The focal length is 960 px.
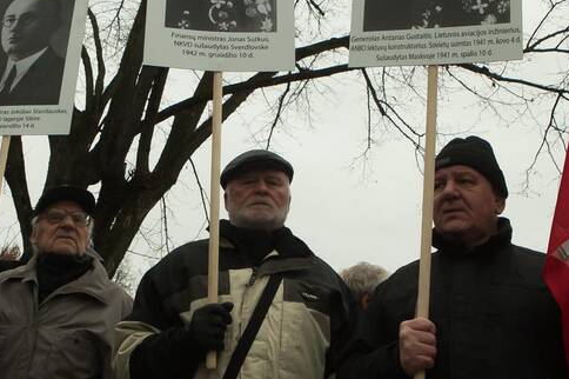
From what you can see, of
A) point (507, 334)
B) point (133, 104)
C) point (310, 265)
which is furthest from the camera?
point (133, 104)

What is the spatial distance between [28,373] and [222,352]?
105cm

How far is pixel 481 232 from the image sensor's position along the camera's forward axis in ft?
10.6

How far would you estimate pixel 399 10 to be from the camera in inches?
142

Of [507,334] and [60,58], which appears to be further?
[60,58]

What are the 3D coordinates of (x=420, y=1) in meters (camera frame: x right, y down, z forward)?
(0.51, -0.71, 3.59)

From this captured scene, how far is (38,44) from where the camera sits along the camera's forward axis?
4.59 metres

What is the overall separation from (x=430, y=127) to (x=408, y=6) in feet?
1.89

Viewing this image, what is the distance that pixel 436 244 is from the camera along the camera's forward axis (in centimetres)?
333

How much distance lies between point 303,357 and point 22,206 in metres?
7.38

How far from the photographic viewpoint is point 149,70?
10403 mm

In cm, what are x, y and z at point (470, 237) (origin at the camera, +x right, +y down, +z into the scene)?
(62, 16, 324)

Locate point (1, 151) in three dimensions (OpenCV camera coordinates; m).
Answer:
(-1.26, -0.17, 4.24)

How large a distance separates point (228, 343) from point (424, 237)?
2.69 ft

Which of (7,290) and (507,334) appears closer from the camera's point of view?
(507,334)

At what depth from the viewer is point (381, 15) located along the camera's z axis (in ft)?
11.9

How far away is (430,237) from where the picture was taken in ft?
10.3

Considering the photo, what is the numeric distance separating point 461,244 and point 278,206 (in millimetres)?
826

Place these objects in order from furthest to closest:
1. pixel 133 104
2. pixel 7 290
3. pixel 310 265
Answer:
pixel 133 104, pixel 7 290, pixel 310 265

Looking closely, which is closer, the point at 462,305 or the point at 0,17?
the point at 462,305

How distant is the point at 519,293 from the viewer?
3.11m

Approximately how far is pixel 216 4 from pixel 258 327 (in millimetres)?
1431

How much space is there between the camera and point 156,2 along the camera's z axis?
400 cm
